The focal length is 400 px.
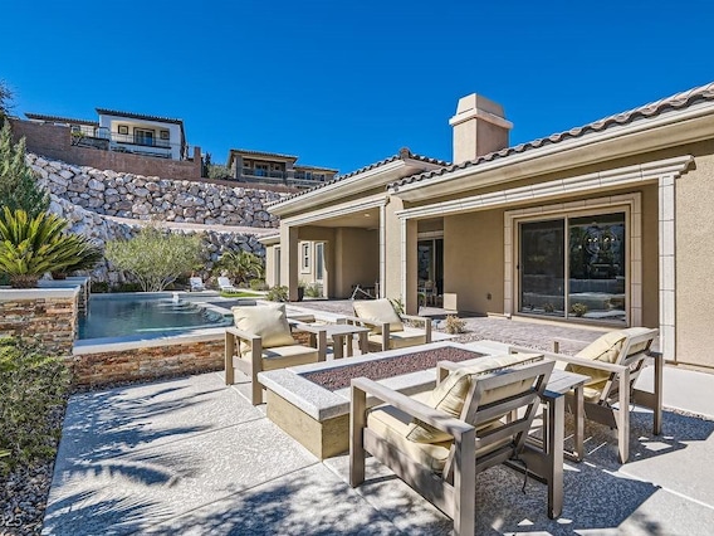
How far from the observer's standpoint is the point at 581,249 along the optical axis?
959 cm

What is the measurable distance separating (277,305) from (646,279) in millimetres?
7759

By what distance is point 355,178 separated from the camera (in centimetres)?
1180

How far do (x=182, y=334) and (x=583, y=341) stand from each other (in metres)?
7.26

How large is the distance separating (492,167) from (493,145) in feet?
14.8

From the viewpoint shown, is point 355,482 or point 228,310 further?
point 228,310

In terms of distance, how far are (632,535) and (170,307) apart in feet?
54.7

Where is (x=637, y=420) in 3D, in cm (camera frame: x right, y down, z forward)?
(318, 173, 456)

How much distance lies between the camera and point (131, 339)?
21.2 ft

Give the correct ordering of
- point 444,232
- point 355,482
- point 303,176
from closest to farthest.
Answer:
point 355,482, point 444,232, point 303,176

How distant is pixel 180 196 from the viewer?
3257 cm

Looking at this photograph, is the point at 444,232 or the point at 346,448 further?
the point at 444,232

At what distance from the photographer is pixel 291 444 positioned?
13.4ft

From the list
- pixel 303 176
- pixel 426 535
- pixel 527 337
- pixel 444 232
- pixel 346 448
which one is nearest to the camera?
pixel 426 535

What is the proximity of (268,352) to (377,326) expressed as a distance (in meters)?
2.19

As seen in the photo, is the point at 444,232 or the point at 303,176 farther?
the point at 303,176

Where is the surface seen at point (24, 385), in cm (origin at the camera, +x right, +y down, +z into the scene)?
(-375, 132, 447)

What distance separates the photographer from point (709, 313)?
579 centimetres

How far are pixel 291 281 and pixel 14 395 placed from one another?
1209 centimetres

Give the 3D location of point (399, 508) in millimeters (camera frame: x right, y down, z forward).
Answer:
(316, 1818, 3027)

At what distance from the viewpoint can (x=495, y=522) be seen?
2.87 metres

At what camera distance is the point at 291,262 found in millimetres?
16504

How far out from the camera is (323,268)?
19360 millimetres
